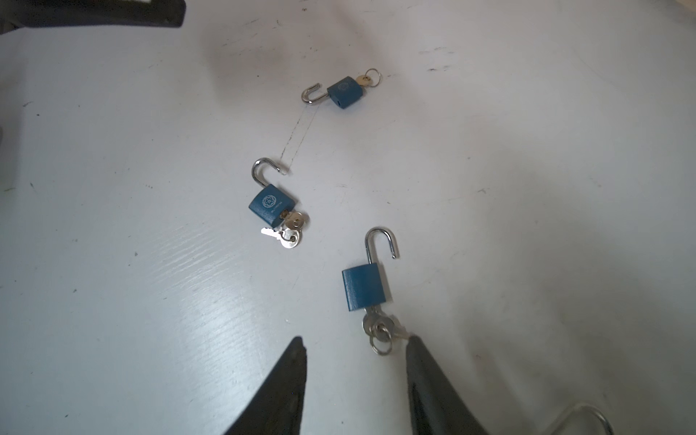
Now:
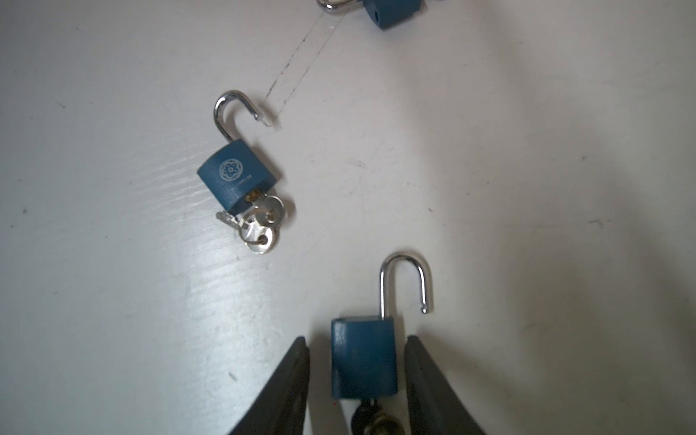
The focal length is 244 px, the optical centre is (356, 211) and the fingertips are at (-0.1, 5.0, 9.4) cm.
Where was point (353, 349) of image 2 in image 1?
[356, 282]
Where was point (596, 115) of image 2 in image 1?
[471, 134]
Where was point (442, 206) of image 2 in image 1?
[394, 199]
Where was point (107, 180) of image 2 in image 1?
[189, 225]
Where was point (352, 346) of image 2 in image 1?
[355, 280]
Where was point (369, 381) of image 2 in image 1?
[369, 297]
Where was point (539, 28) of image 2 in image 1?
[432, 93]
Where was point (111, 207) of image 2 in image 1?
[195, 240]
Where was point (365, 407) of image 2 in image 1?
[369, 310]
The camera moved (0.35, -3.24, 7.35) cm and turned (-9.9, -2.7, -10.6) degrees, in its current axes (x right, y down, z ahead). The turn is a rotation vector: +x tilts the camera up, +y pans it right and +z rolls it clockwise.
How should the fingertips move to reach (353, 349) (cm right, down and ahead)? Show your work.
In image 1: (356, 282)
Lens distortion: small
With the camera's turn undone = (356, 282) rotated by (9.9, 2.7, 10.6) degrees = (358, 238)
Shift in y = 238 - 349 = -111 px
Pixels from centre = 238 - 211 = 27 px
Depth = (focal length × move down - pixels from centre × move ahead) / shift = (244 × (-3.24) - 27 × 7.35) / (-111) = (-790.56 - 198.45) / (-111) = -989.01 / (-111) = 8.9 cm
Right of the camera ≈ -0.1 cm
Down from the camera ≈ 4.7 cm
Offset = (right, down, depth) - fingertips = (-0.1, 4.7, 8.9) - (-0.1, 5.0, 9.4) = (0.0, -0.3, -0.5) cm
Between the fingers? yes
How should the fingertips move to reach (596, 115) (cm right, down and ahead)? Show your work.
In image 1: (471, 134)
Lens distortion: small
With the camera's turn undone = (471, 134) rotated by (9.9, 2.7, 10.6) degrees = (511, 109)
Shift in x = 511 - 596 = -85 px
Pixels from centre = 511 - 356 = 155 px
Depth = (focal length × move right - pixels from centre × move ahead) / shift = (244 × 0.35 - 155 × 7.35) / (-85) = (85.4 - 1139.25) / (-85) = -1053.85 / (-85) = 12.4 cm
Right of the camera ≈ 12.2 cm
Down from the camera ≈ -4.6 cm
Offset = (right, down, depth) - fingertips = (12.2, -4.6, 12.4) - (-0.1, 5.0, 9.4) = (12.3, -9.6, 3.0) cm
Between the fingers? no
